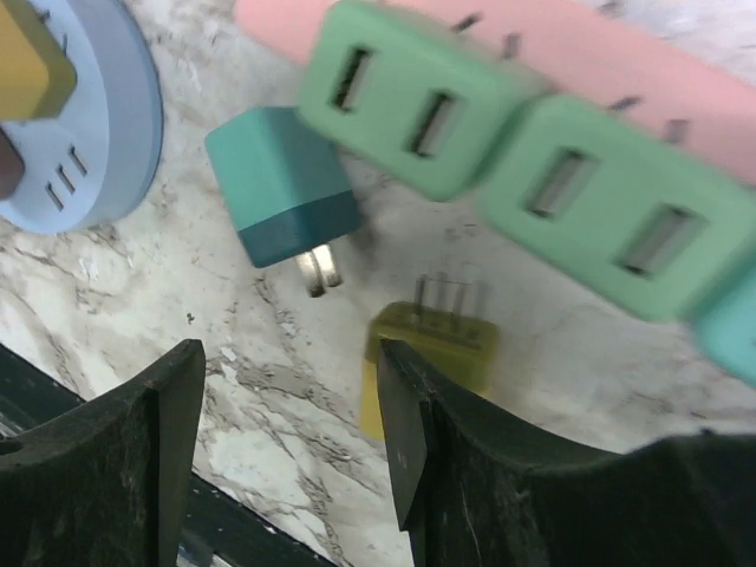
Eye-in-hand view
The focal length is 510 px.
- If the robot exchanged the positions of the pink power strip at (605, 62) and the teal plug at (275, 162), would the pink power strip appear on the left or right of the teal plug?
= left
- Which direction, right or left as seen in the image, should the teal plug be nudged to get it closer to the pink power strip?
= right
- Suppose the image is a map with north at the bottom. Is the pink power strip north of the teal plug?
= no
